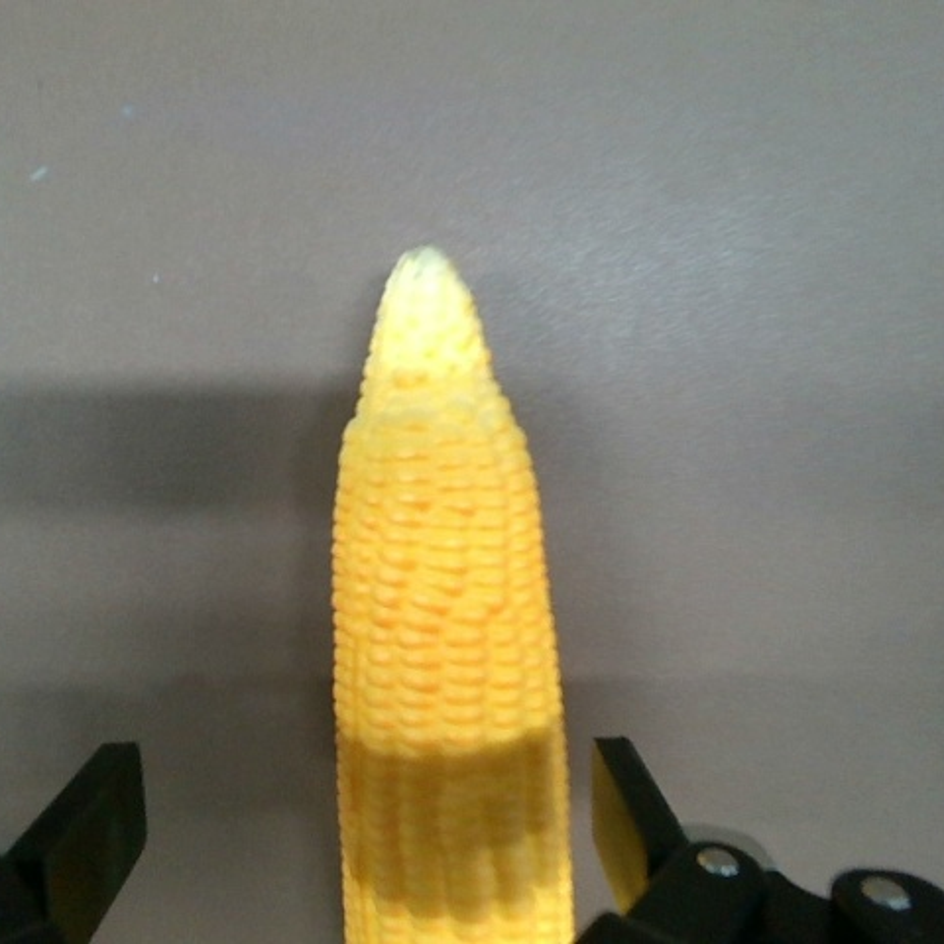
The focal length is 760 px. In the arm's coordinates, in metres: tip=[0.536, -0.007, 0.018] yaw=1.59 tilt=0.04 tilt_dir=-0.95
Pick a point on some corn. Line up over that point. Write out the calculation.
Corn: at (451, 756)
Spot straight below the gripper: (369, 752)
Error right in the image ≈ 0.017 m
Error up in the image ≈ 0.014 m
Image right, in the arm's axes = (cos(yaw), sin(yaw)) = (cos(1.59), sin(1.59)) = (-0.019, 1.000)
Image up, in the arm's axes = (-sin(yaw), cos(yaw)) = (-1.000, -0.019)
Move = error right * image right + error up * image up = 0.017 * (-0.019, 1.000) + 0.014 * (-1.000, -0.019) = (-0.014, 0.017) m
Goal = tip + move = (0.536, -0.007) + (-0.014, 0.017) = (0.522, 0.010) m
Length of the move = sqrt((-0.014)^2 + 0.017^2) = 0.022 m
Lined up to begin with (within 0.02 m)? 0.022 >= 0.02, so no
